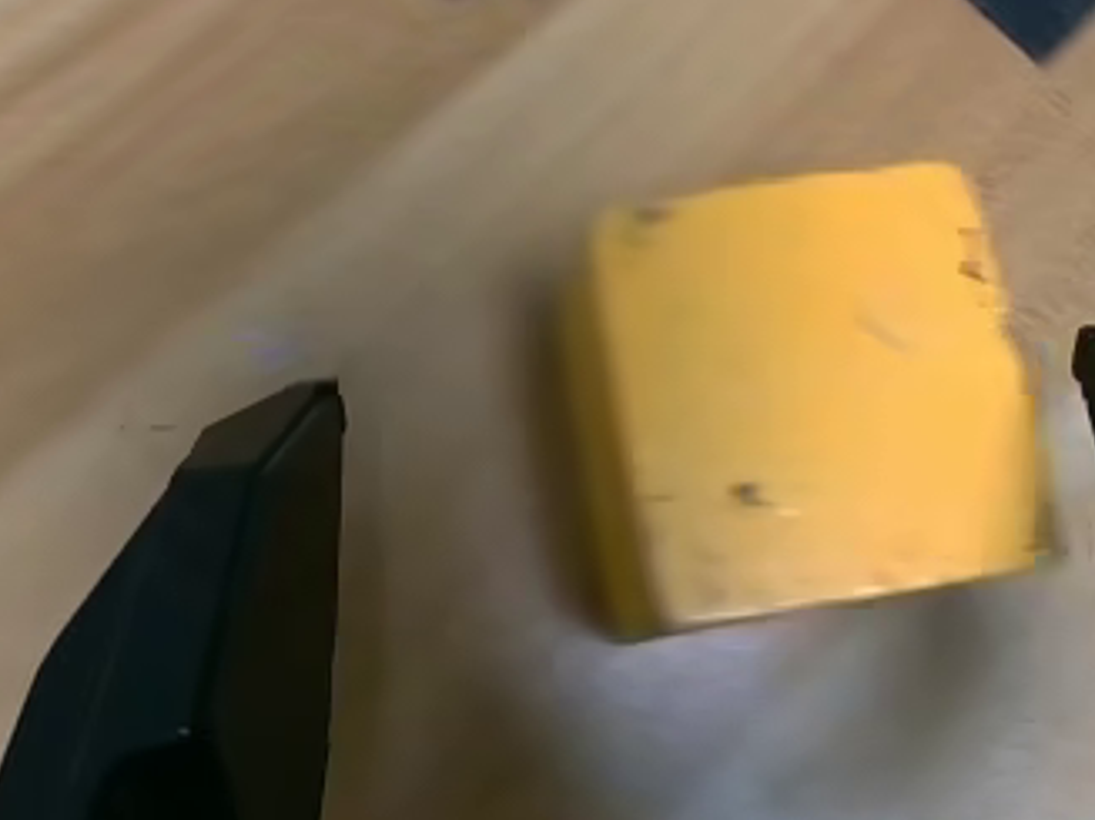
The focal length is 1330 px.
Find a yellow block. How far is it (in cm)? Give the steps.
Pixel: (801, 383)
Opposite edges: (765, 186), (835, 599)
Size in the image = sqrt((835 - 765)^2 + (599 - 186)^2) = 419 px
Real size: about 3.9 cm
Depth = focal length * real size / size in the image = 1330 * 3.9 / 419 = 12.4 cm
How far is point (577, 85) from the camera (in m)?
0.163
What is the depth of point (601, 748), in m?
0.144
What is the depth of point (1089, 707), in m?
0.149
